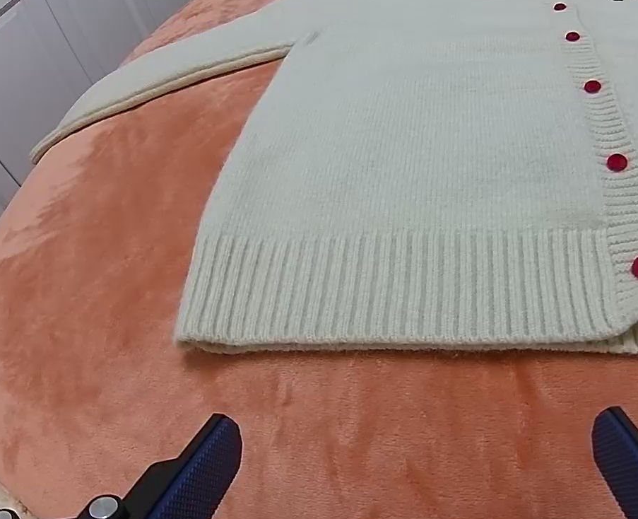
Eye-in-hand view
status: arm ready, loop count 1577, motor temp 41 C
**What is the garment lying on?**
a fuzzy orange blanket

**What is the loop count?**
1577 loops

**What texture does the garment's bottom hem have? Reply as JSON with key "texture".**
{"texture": "ribbed"}

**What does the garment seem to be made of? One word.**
Wool

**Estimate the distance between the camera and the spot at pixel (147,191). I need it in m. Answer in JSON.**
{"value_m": 0.318}

